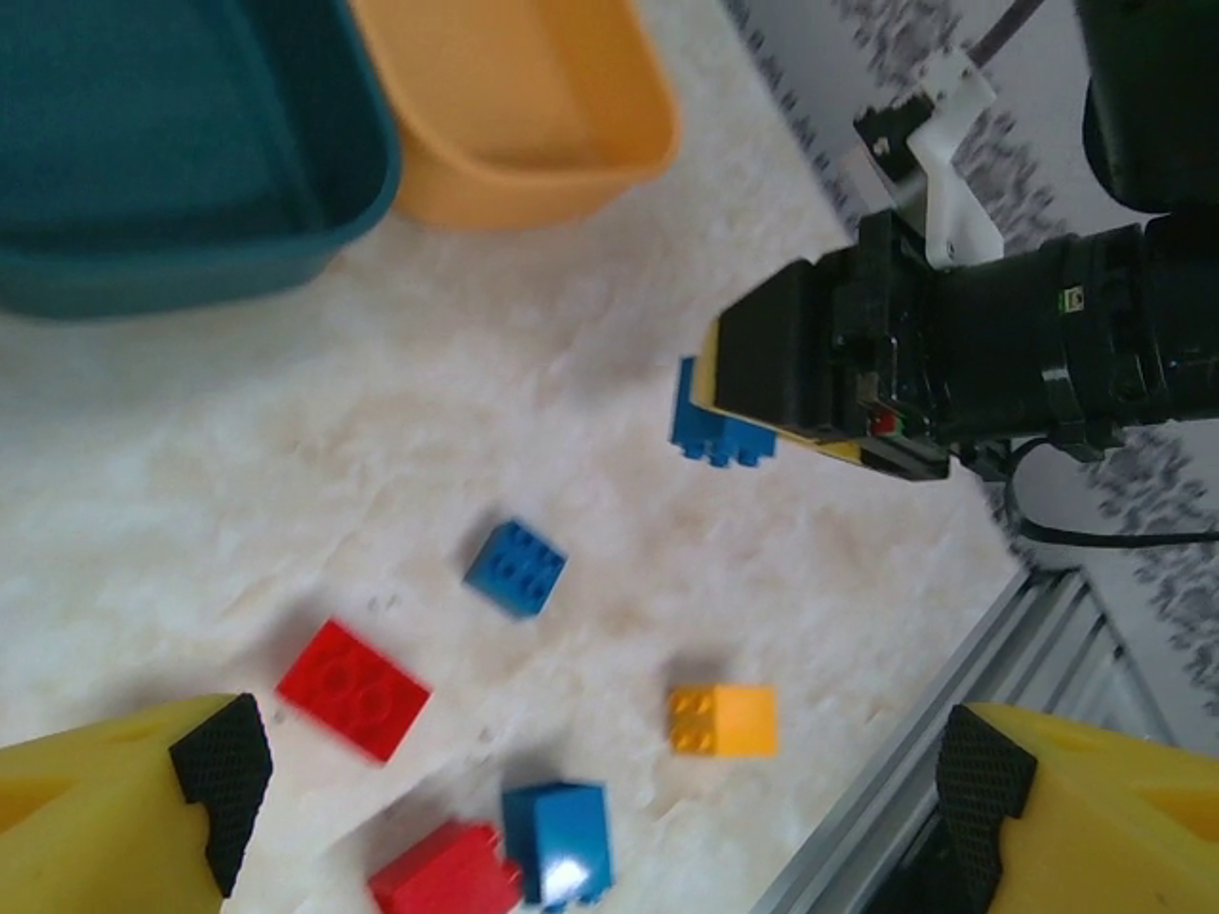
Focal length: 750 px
- object width the blue brick at (515, 572): 3 cm
- the yellow brick at (713, 718) aperture needed: 3 cm
- the yellow brick at (713, 718) real-world length: 5 cm
- the yellow brick at (713, 718) camera depth: 34 cm
